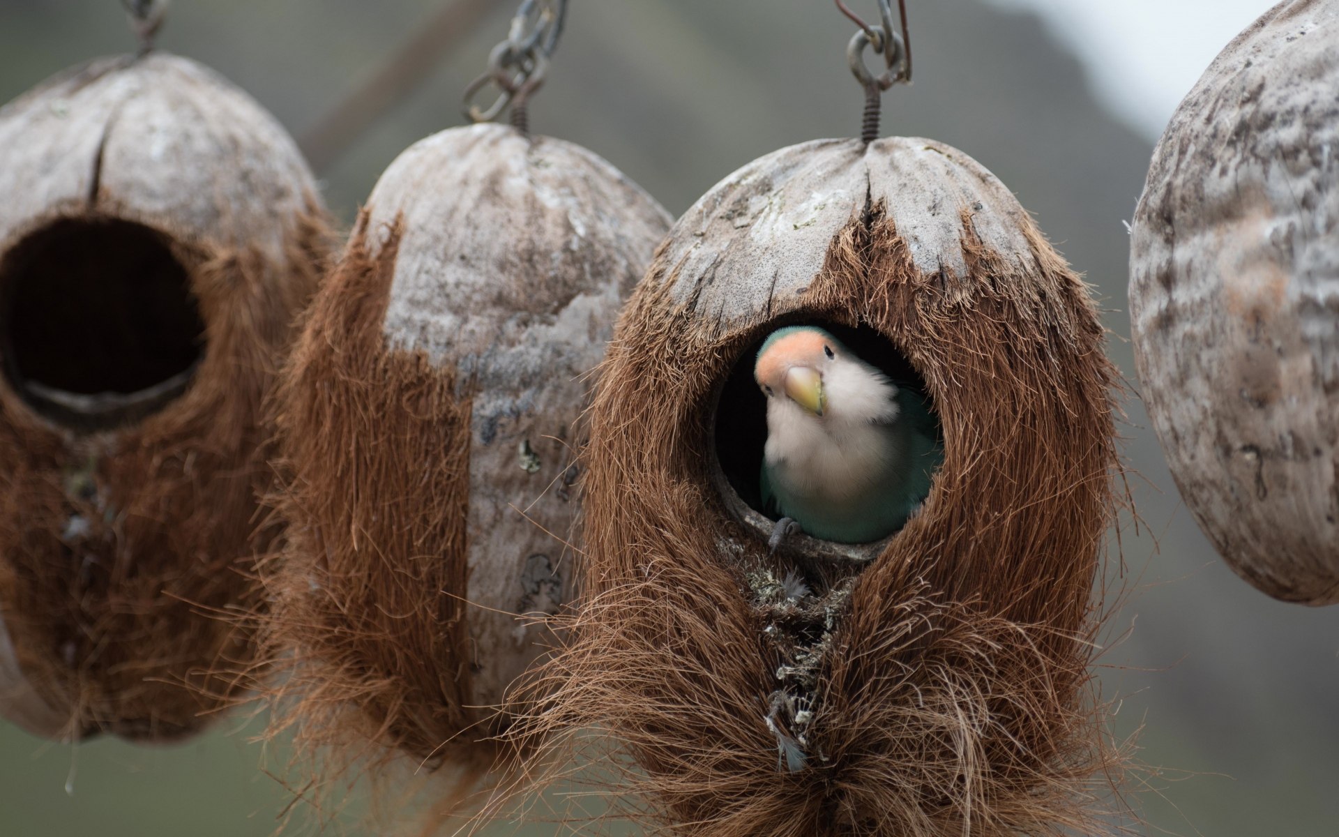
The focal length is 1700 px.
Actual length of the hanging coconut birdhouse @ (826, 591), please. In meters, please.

My estimate is 0.272 meters.

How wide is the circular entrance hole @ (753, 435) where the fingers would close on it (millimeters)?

Maybe 89 millimeters.

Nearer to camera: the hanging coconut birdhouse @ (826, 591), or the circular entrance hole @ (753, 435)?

The hanging coconut birdhouse is closer.

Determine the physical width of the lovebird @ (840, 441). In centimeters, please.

It's about 6.3 centimeters across.

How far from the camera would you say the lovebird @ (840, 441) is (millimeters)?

Looks like 599 millimeters.

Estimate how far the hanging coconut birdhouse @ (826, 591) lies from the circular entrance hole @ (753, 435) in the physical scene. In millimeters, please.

~117 millimeters

